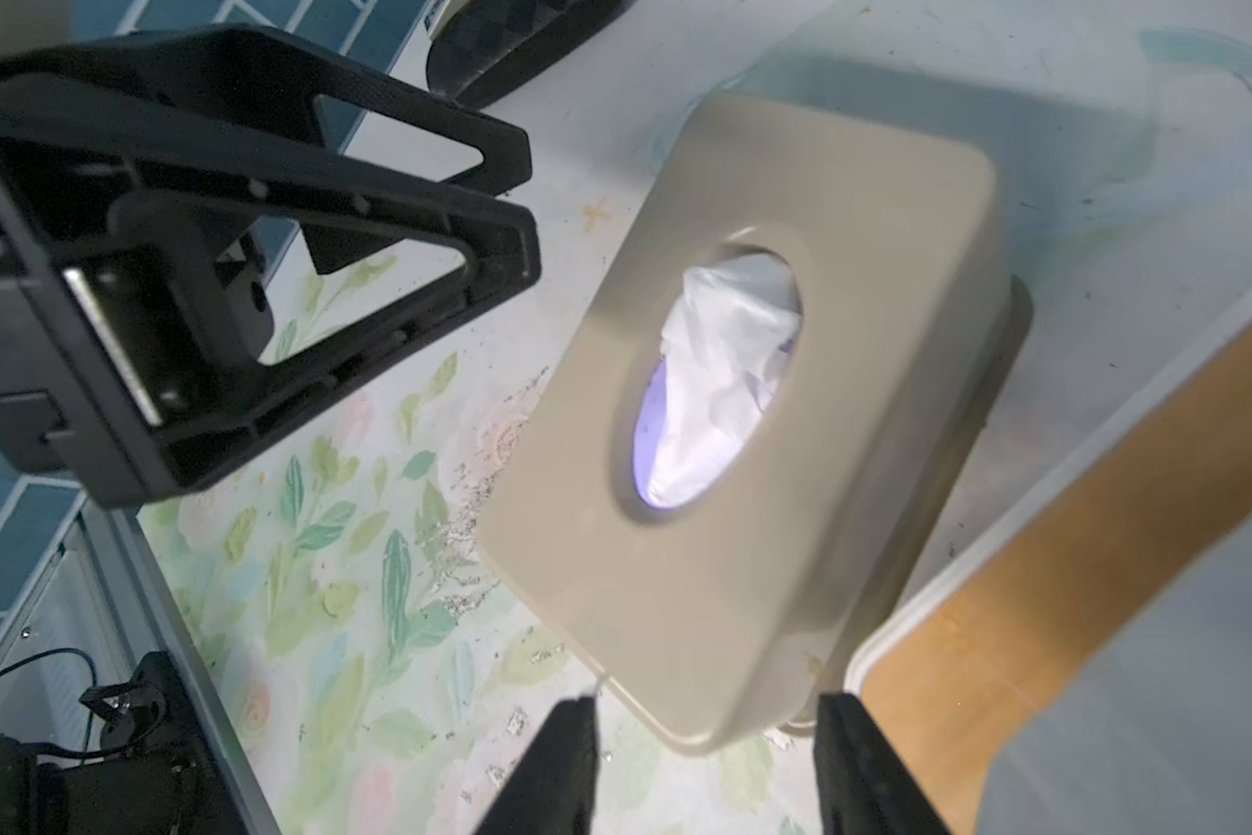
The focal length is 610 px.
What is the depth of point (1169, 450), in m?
0.160
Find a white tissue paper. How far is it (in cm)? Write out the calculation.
Pixel: (731, 327)
Opposite edges: (662, 364), (772, 398)
Span in the image = √((772 - 662)² + (398 - 364)²) = 115 px
Physical span ≈ 3.5 cm
Distance = focal length · physical span / span in the image = 610 · 3.5 / 115 = 18.6 cm
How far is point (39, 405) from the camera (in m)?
0.118
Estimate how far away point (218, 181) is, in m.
0.117
